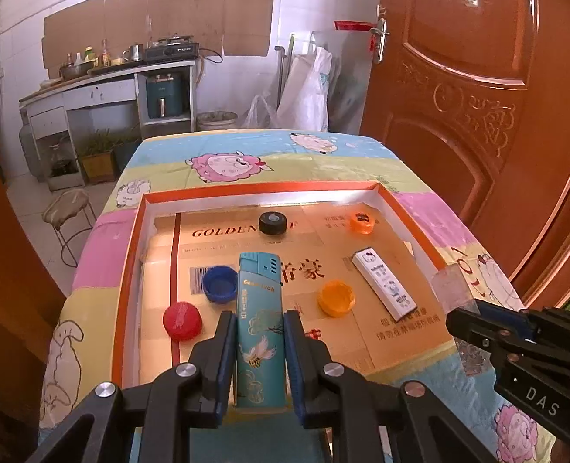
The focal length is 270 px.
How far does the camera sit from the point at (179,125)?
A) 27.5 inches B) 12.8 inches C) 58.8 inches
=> C
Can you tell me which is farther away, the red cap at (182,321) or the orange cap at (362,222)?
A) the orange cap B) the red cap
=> A
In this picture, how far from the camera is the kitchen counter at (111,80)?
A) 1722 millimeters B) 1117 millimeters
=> B
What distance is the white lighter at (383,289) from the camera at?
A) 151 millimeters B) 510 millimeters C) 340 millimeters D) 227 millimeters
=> D
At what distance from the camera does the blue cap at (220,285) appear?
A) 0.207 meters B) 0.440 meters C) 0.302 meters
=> A
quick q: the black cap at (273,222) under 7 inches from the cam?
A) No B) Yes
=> A
